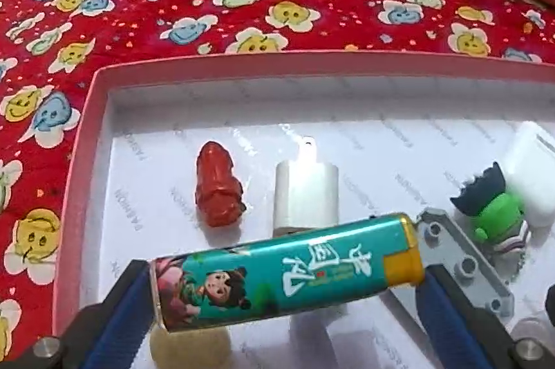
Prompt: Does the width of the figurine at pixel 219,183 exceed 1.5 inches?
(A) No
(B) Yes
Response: A

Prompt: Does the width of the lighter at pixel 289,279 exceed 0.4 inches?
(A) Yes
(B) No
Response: A

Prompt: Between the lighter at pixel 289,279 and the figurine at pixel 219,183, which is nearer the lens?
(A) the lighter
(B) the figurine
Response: A

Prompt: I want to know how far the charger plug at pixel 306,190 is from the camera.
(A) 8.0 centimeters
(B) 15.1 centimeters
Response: B

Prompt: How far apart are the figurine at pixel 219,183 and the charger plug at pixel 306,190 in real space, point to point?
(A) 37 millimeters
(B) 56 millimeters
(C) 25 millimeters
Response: A

